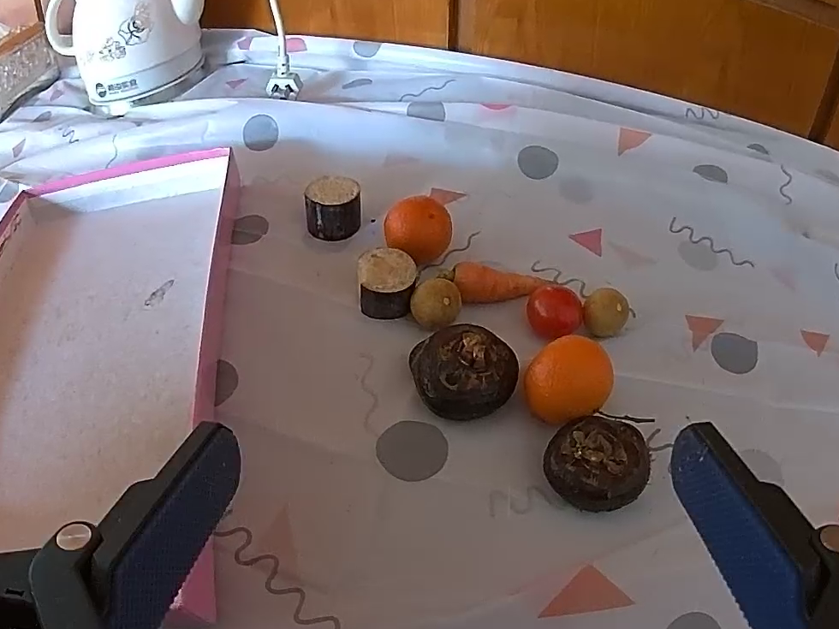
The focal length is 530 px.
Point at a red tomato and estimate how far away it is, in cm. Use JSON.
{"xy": [553, 311], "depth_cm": 26.4}
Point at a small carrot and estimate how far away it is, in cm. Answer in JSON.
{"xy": [482, 283], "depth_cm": 28.2}
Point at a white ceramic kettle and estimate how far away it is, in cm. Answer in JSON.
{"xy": [134, 28], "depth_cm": 42.2}
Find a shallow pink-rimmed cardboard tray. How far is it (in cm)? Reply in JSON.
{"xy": [73, 357], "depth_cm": 23.0}
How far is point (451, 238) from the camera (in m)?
0.30
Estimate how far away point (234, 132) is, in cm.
39.4
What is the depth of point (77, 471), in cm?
18.2
